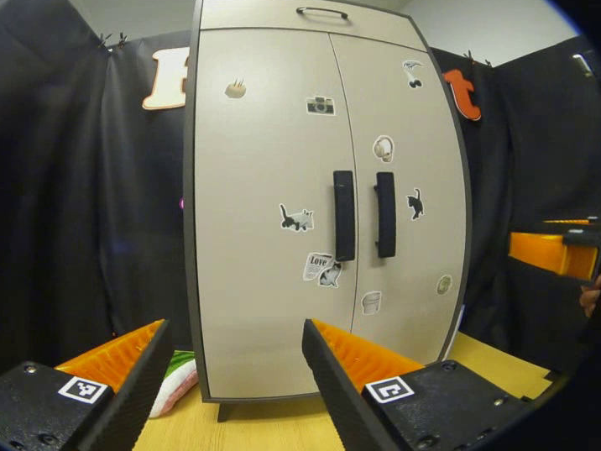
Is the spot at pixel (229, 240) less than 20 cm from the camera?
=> nope
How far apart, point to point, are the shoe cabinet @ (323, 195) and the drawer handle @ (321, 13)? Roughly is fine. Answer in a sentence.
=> A string stretched from the shoe cabinet @ (323, 195) to the drawer handle @ (321, 13) would measure 44 cm.
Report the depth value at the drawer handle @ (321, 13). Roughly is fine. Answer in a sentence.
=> From the viewpoint of this photo, the drawer handle @ (321, 13) is 39 cm away.
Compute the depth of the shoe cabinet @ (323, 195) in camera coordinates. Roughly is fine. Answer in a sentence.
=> The camera depth at the shoe cabinet @ (323, 195) is 40 cm.
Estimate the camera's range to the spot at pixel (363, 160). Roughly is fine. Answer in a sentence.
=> The spot at pixel (363, 160) lies at roughly 41 cm from the camera.
